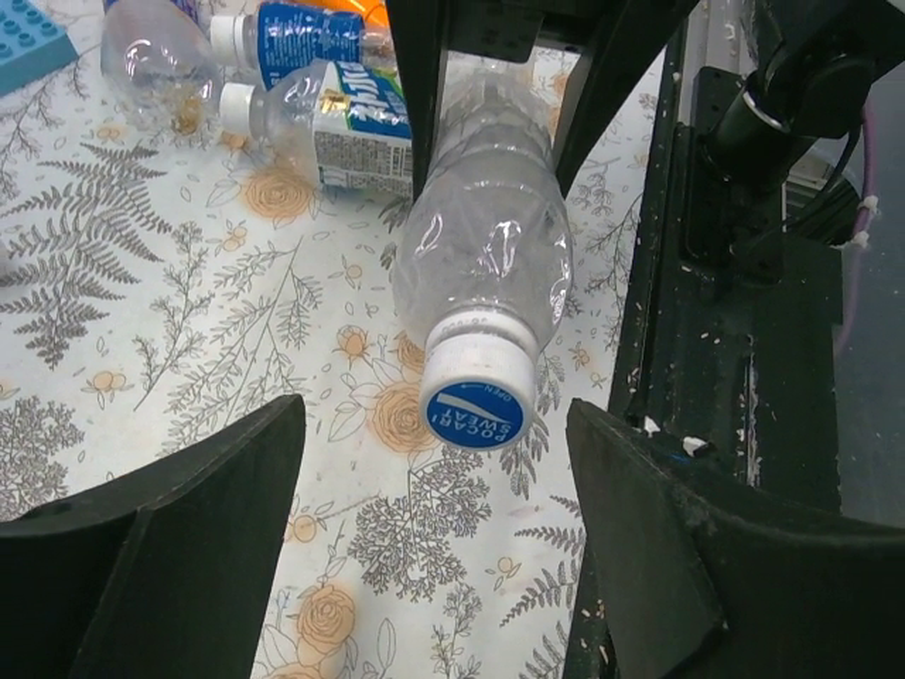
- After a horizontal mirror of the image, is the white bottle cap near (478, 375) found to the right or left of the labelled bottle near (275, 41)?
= left
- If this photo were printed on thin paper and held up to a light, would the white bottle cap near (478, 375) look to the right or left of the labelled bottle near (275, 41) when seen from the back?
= left
